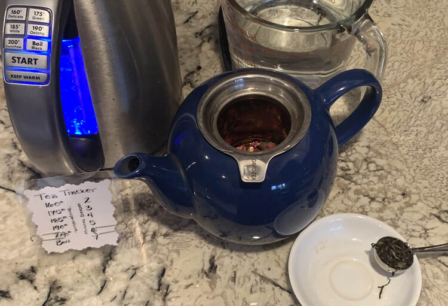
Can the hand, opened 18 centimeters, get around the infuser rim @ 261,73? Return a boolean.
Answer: True
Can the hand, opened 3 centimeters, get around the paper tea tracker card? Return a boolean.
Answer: False
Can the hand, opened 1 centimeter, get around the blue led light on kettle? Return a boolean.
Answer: False
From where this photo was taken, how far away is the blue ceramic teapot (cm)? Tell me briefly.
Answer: It's about 46.8 centimeters away.
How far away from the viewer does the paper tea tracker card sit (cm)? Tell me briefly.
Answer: 53.4 centimeters, roughly.
